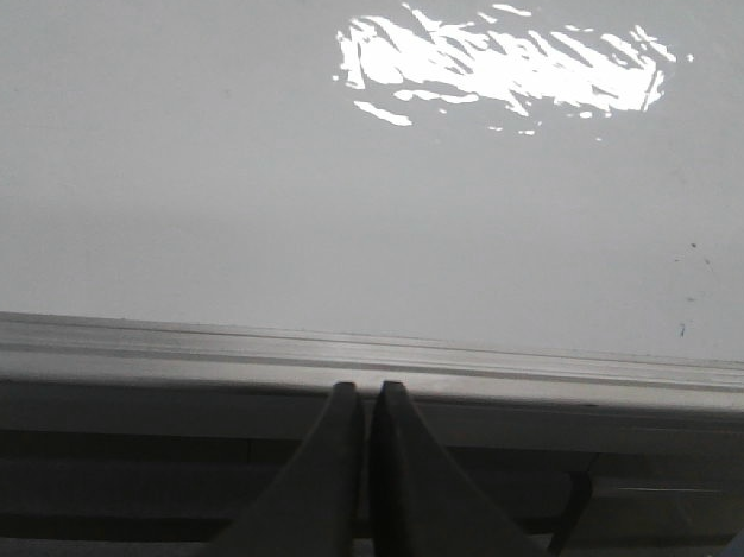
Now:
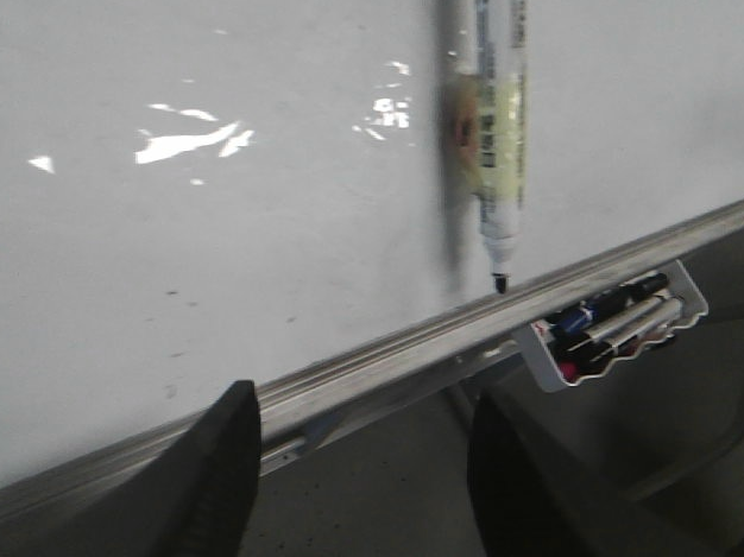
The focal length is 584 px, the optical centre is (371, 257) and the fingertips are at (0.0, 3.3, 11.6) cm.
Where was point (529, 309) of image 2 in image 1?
out of view
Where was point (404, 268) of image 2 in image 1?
out of view
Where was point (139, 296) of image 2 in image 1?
[673, 238]
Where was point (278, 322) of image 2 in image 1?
out of view
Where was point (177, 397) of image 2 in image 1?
[687, 337]
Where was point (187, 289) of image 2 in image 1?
[706, 246]
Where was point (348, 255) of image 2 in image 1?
out of view
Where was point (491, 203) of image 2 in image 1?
out of view
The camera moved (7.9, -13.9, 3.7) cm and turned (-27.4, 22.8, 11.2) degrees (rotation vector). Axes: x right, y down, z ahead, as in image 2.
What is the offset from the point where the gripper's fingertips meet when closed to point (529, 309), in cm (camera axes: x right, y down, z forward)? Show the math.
Same point in image 1: out of view, so can't triangulate
Depth ≈ 26.9 cm
Right of the camera = (x − centre x) × depth / focal length = (529 − 371) × 26.9 / 584 = 7.3 cm
Down from the camera = (y − centre y) × depth / focal length = (309 − 257) × 26.9 / 584 = 2.4 cm
Offset = (right, down, depth) − fingertips = (7.3, 2.4, 26.9) − (0.0, 3.3, 11.6) = (7.3, -0.9, 15.3) cm
Would the fingertips close on that exact spot? no
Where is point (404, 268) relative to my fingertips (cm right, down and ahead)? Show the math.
Same point in image 1: out of view, so can't triangulate
Depth ≈ 23.0 cm
Right of the camera = (x − centre x) × depth / focal length = (404 − 371) × 23.0 / 584 = 1.3 cm
Down from the camera = (y − centre y) × depth / focal length = (268 − 257) × 23.0 / 584 = 0.4 cm
Offset = (right, down, depth) − fingertips = (1.3, 0.4, 23.0) − (0.0, 3.3, 11.6) = (1.3, -2.9, 11.4) cm
Would the fingertips close on that exact spot? no
